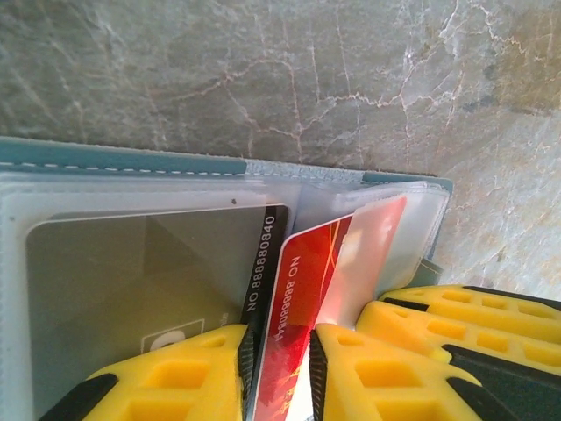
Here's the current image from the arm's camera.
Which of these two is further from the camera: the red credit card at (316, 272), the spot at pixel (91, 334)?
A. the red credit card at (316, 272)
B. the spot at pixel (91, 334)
A
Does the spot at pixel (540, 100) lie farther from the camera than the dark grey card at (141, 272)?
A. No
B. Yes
B
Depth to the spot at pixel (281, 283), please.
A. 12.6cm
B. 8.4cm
B
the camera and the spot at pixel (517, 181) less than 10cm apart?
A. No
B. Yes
A
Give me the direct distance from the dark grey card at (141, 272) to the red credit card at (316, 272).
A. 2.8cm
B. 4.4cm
B
